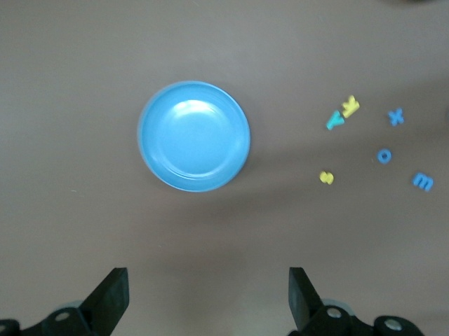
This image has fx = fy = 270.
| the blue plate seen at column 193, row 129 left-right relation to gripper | left |
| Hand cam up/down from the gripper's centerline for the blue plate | up |
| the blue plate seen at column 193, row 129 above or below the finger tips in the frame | above |
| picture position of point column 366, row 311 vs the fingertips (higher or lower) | lower |
